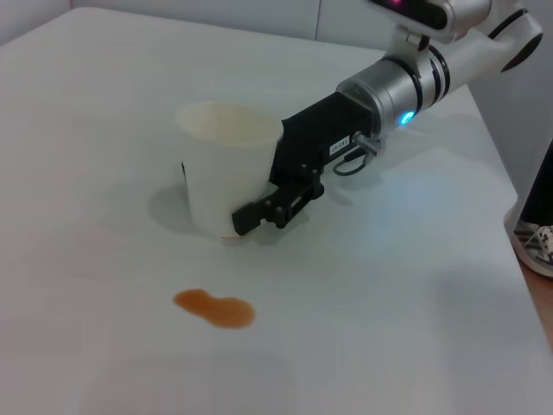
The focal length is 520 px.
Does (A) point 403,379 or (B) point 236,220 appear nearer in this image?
(A) point 403,379

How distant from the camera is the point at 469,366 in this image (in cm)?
31.2

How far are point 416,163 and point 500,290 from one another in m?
0.18

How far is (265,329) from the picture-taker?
31.8cm

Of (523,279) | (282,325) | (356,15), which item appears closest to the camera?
(282,325)

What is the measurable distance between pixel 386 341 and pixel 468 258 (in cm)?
11.9

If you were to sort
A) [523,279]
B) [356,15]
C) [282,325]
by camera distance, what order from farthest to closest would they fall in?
[356,15] > [523,279] > [282,325]

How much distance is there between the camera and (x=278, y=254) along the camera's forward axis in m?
0.38

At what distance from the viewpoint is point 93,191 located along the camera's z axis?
0.42m

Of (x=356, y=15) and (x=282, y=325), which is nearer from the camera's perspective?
(x=282, y=325)

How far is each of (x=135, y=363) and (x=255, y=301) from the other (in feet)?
0.28

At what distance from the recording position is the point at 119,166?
0.45m

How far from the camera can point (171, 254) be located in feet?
1.20

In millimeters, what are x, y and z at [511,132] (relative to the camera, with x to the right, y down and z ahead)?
(384, -123, 847)

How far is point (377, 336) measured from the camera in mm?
323

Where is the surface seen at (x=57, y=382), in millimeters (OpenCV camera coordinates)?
(-109, 89, 273)

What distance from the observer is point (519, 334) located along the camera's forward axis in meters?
0.34

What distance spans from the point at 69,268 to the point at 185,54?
0.44m

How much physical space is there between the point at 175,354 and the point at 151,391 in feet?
0.09

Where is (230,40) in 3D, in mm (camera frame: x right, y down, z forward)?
(-60, -251, 782)

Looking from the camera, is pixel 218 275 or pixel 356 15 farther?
pixel 356 15

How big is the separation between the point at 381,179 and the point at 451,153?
10.8 cm

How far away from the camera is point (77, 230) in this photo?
14.82 inches
